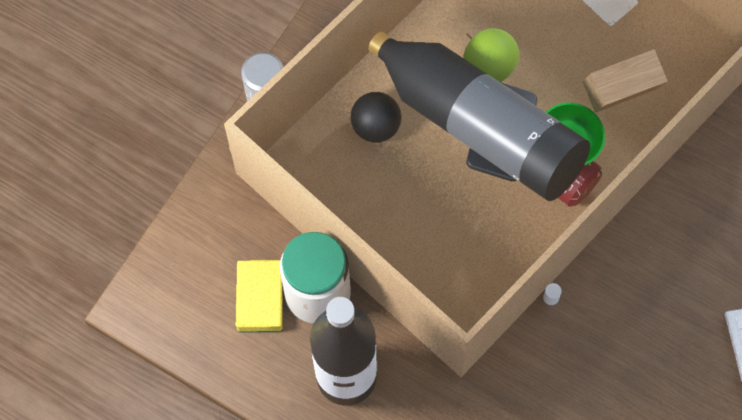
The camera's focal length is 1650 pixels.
What is the depth value of the bottle at (x=344, y=353)? No need to be exact.
186 cm

What is the depth value of the cap at (x=552, y=294)? No need to be exact.
207 cm

What is the depth value of the sponge at (x=259, y=297)? No need to be exact.
208 cm

What is the depth value of the surface at (x=423, y=3)? No need to be exact.
224 cm

What is the depth value of the block at (x=625, y=80)? No need to be exact.
203 cm

What is the depth value of the surface at (x=542, y=393)? No need to be exact.
206 cm

depth from camera for the surface at (x=488, y=181)
No need to be exact.
215 cm

how far is it the bottle at (x=344, y=353) to the sponge at (x=259, y=297)
No need to be exact.
25 cm

